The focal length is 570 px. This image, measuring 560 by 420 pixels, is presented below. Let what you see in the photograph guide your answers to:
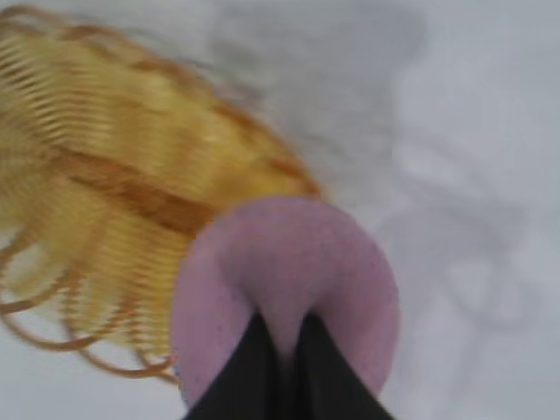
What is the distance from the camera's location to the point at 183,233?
0.800ft

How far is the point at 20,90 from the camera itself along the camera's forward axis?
230 millimetres

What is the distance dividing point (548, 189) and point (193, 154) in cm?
16.2

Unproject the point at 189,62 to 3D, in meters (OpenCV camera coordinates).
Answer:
(-0.040, -0.066, 0.257)

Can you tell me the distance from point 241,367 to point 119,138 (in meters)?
0.166

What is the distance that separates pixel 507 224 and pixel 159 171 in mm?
161

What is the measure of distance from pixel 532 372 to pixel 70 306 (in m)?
0.220

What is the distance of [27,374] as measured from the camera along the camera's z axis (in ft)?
0.980

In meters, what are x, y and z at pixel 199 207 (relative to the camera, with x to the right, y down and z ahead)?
(-0.034, -0.001, 0.243)

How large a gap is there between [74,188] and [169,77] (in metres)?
0.063

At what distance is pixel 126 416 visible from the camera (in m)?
0.300

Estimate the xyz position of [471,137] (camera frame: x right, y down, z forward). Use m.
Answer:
(0.088, -0.033, 0.261)

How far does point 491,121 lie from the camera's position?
10.22 inches

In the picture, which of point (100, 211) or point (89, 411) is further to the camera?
point (89, 411)

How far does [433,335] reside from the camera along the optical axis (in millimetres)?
280

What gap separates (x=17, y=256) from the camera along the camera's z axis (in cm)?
24.8

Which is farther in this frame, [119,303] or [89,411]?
[89,411]

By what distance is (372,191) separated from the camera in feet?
0.883

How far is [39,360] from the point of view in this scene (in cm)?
29.6

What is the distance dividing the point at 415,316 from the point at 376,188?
0.066 metres
